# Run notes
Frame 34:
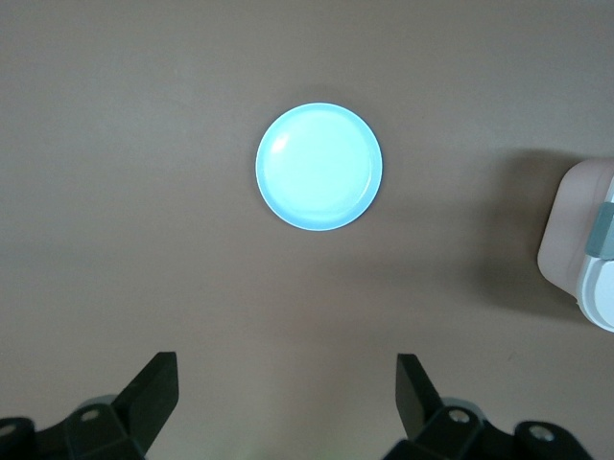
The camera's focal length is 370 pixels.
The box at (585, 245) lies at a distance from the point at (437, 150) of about 22.9 centimetres.
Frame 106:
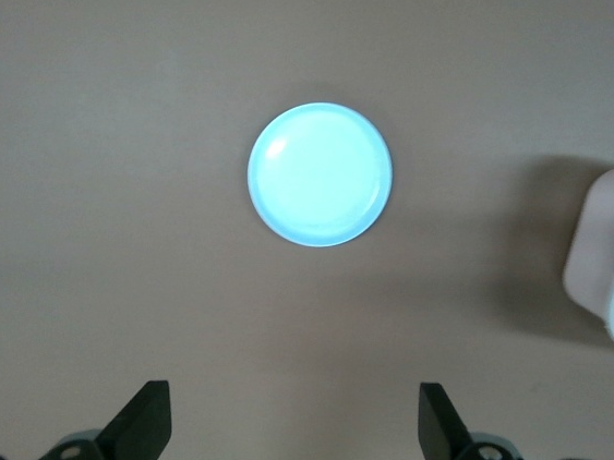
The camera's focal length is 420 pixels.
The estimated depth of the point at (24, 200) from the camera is 58.4 centimetres.
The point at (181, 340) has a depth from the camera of 61.0 centimetres.
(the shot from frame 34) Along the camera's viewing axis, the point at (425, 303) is 60.5 centimetres out.
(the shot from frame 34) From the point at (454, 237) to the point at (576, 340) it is 27.8 centimetres.
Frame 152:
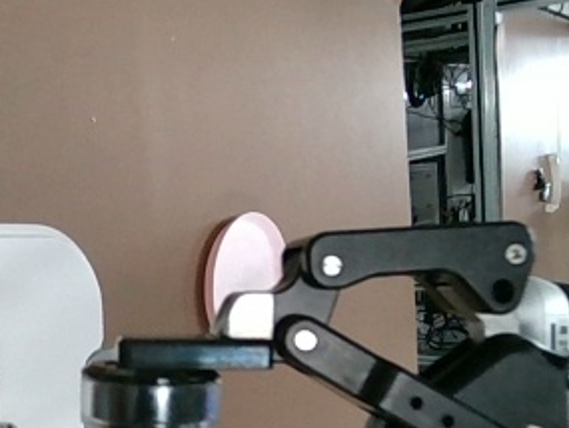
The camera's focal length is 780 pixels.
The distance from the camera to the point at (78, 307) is 50.0 centimetres.
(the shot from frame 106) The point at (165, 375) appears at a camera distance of 61.8 centimetres.
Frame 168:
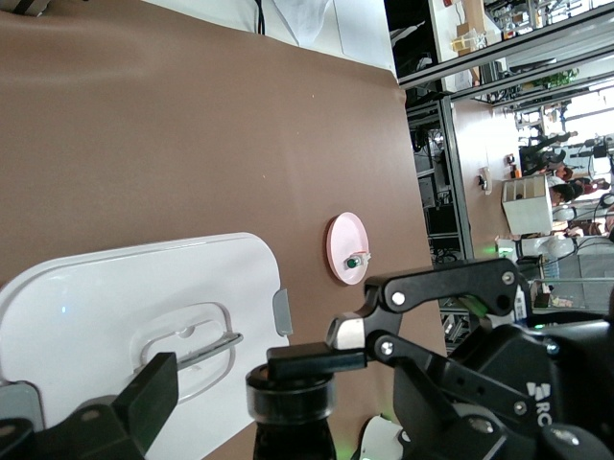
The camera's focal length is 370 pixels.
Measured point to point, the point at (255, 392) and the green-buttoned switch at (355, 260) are 83.0 centimetres apart.
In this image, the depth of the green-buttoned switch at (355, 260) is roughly 96.3 centimetres.
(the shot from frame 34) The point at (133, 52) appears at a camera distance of 53.5 centimetres.
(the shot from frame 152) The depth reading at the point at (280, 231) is 106.4 centimetres.
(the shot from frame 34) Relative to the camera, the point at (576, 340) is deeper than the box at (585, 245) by 15.4 centimetres.
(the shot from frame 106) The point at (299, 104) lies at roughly 56.1 centimetres from the camera.
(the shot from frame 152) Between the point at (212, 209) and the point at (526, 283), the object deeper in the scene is the point at (212, 209).
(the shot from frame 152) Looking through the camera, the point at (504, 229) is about 20.7 centimetres away.
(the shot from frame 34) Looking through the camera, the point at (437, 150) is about 55.9 centimetres away.
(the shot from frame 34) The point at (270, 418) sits 64.6 centimetres from the camera.
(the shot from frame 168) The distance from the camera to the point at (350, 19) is 110.1 centimetres.
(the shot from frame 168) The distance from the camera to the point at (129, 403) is 11.5 centimetres.
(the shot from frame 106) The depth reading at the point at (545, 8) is 53.8 centimetres.
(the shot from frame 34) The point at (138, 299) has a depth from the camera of 60.6 centimetres.
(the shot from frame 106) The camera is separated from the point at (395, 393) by 61.6 centimetres.
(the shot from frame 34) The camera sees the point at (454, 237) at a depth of 58.4 centimetres.
